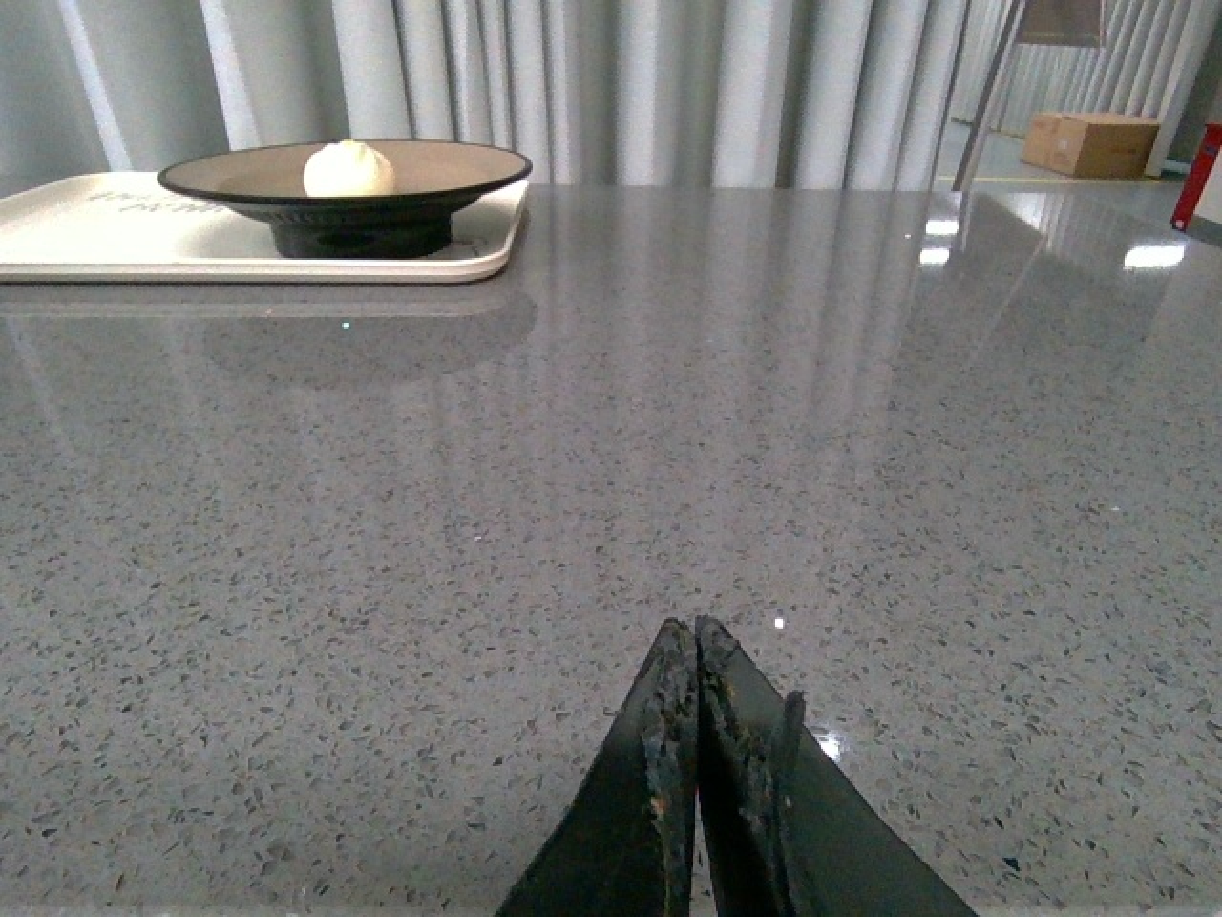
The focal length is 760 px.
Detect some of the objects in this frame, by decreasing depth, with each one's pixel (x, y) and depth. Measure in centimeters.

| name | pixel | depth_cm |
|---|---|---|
| white curtain | [642, 92] | 66.8 |
| cream round food item | [352, 167] | 45.2 |

